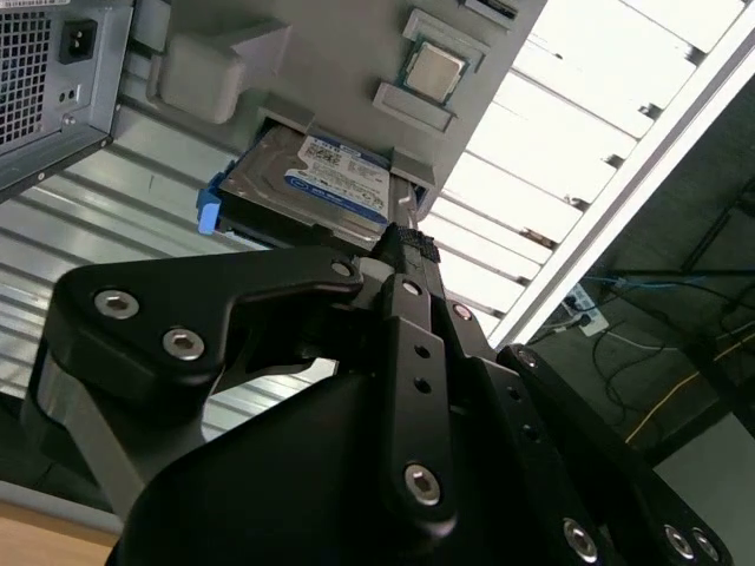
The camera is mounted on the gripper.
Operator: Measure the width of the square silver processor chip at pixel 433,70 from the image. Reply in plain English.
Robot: The breadth of the square silver processor chip at pixel 433,70 is about 3.5 centimetres.
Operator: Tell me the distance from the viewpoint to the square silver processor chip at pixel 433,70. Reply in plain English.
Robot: The distance between the lens and the square silver processor chip at pixel 433,70 is 30.6 centimetres.
